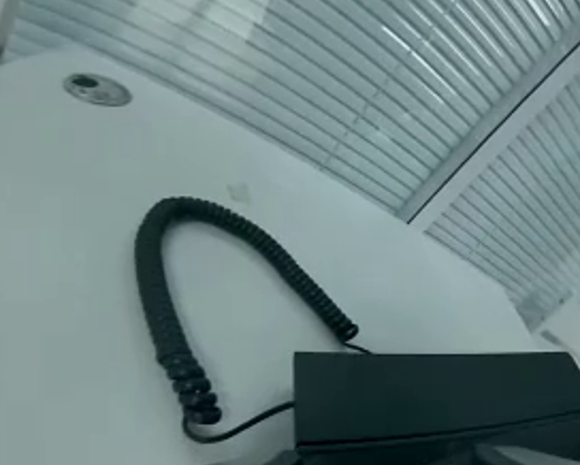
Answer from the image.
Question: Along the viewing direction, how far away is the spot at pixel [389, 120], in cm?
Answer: 45 cm

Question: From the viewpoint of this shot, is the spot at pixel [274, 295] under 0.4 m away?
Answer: yes

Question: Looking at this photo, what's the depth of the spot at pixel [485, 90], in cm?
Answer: 41 cm

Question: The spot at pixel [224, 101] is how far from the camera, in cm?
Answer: 44 cm

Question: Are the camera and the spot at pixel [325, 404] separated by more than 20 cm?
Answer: no

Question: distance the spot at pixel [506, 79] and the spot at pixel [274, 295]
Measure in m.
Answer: 0.46 m

